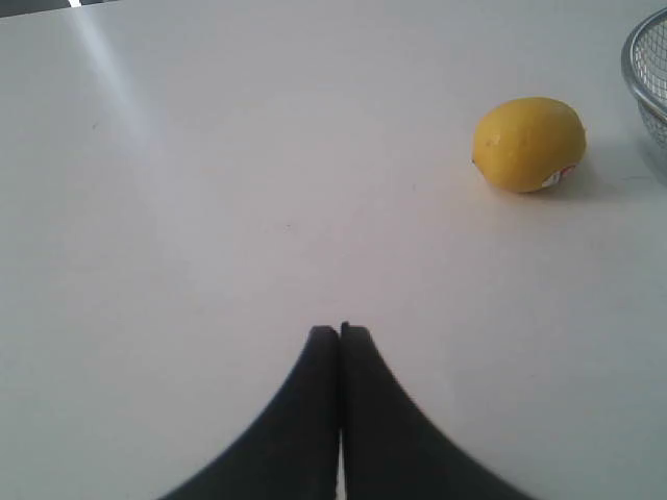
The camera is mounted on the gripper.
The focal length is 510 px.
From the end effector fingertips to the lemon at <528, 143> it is 20.9 centimetres.
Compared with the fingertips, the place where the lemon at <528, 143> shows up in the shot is higher.
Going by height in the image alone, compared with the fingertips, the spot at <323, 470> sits lower.
